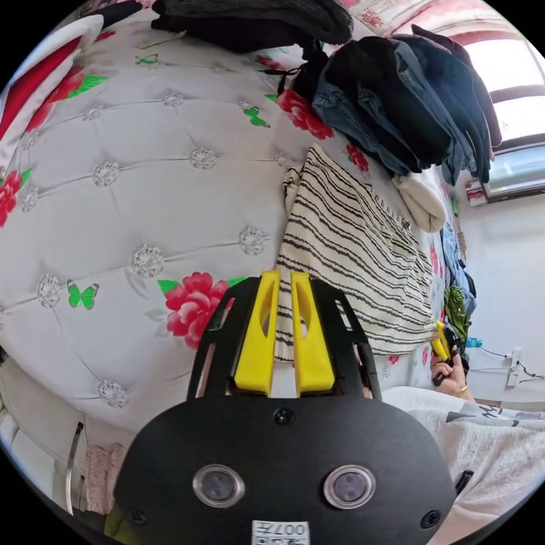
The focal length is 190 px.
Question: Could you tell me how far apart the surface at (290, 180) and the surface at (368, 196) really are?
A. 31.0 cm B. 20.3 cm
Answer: B

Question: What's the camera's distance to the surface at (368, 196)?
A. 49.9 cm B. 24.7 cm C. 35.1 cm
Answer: C

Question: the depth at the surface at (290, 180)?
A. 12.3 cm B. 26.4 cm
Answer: B

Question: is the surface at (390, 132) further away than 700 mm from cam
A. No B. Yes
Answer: A

